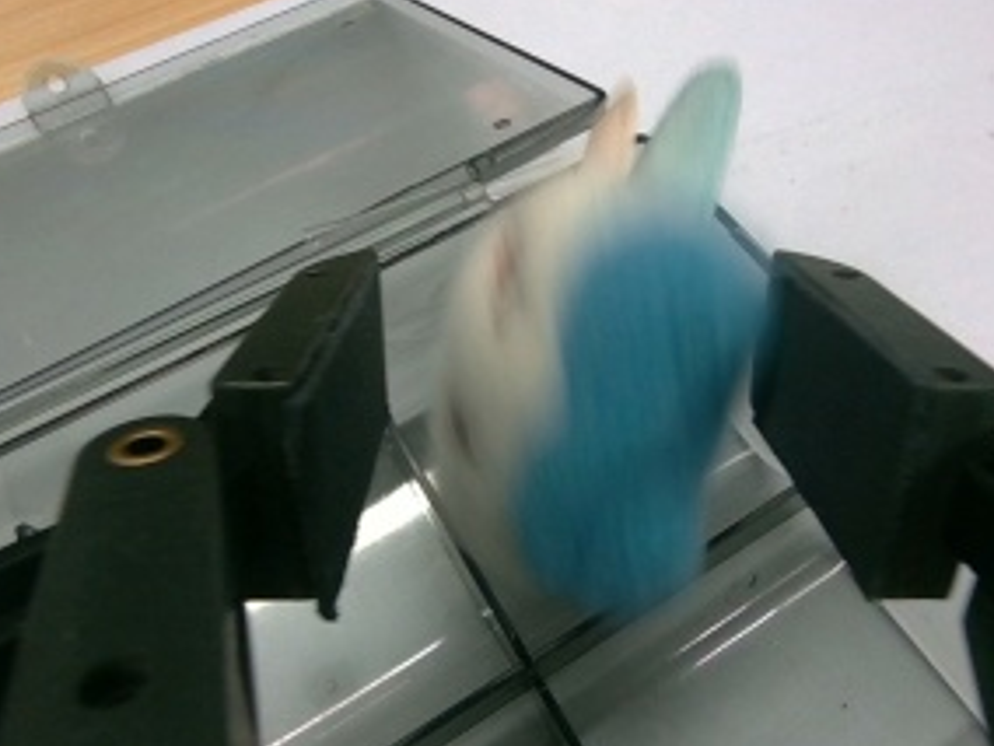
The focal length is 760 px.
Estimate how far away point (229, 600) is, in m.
0.061
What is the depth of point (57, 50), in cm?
25.1
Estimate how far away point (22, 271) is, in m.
0.181
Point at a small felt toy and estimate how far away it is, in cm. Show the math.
Position in the image: (607, 299)
Opposite edges: (536, 583), (651, 138)
Apparent size = sqrt((651 - 536)^2 + (583 - 138)^2) = 460 px
Actual size ≈ 6.6 cm
Distance = focal length * actual size / apparent size = 760 * 6.6 / 460 = 10.9 cm
